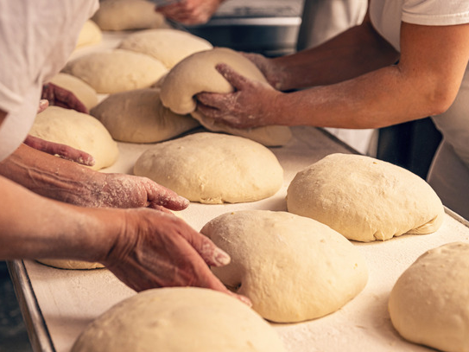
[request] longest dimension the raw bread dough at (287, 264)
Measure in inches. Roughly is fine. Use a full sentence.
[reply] Taking its longest dimension, the raw bread dough at (287, 264) measures about 8 in.
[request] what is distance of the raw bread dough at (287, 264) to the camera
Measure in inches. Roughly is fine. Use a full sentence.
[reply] The photo places the raw bread dough at (287, 264) at a depth of 43 in.
